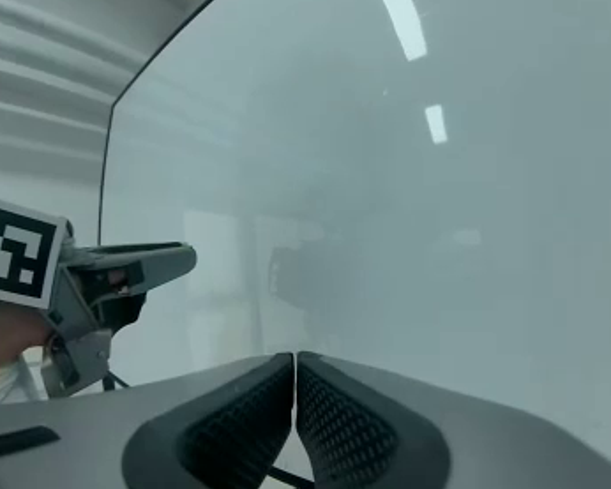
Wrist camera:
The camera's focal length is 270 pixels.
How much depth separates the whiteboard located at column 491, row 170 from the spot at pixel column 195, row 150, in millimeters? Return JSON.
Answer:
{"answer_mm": 225}
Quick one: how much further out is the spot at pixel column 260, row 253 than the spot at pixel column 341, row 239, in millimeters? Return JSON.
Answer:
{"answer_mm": 59}
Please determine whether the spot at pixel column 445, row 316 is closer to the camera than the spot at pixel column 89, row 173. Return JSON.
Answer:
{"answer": true}
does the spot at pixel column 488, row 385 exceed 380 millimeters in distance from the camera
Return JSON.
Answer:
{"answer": false}
